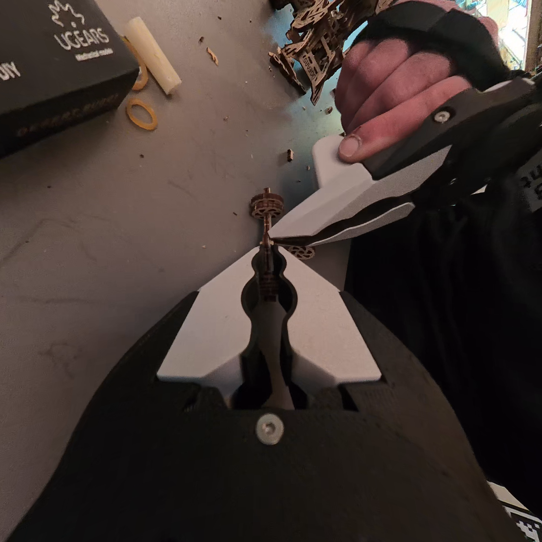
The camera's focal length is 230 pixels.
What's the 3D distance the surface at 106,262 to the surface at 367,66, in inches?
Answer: 7.0 inches.
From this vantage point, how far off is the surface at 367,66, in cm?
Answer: 13.7 centimetres.
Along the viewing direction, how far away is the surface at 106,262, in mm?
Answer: 87 millimetres.
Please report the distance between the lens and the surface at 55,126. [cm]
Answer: 7.3 centimetres.
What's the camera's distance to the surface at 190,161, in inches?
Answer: 4.8 inches.
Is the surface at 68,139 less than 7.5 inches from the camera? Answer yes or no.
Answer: Yes.
